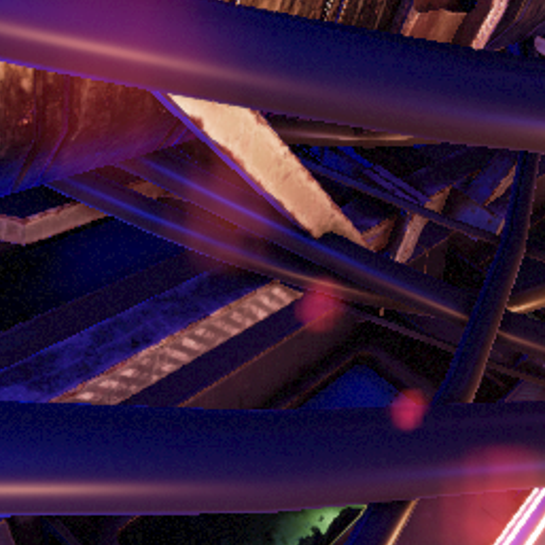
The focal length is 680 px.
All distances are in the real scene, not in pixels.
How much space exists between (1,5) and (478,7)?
2.15 meters

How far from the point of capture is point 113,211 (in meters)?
2.75

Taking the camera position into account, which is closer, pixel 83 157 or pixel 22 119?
pixel 22 119

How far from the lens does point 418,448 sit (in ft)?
4.18

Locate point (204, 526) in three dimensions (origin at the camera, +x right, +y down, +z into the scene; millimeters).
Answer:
(-494, 1940, 5038)

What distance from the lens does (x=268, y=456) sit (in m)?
1.20

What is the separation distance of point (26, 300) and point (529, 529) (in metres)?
4.79

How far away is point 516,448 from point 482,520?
12.3ft

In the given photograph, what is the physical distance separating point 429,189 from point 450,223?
110 cm

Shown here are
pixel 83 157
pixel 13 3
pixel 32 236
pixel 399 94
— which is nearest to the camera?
pixel 13 3

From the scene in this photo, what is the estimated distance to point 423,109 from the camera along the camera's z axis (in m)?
1.06

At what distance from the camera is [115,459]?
116 centimetres

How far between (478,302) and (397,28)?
3.71 feet

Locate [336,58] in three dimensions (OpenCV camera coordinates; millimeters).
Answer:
(100, -301, 1026)

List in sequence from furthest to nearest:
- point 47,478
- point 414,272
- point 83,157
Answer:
point 414,272
point 83,157
point 47,478

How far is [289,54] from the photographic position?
1.01 metres

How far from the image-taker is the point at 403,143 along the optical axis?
3461 millimetres

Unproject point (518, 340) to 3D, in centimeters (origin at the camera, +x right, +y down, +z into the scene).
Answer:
(82, 23, 214)

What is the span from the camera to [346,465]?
1.23 metres

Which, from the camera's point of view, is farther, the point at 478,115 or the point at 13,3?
the point at 478,115

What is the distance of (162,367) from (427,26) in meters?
1.61

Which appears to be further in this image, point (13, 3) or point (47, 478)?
point (47, 478)

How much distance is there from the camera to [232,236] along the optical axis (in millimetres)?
2664
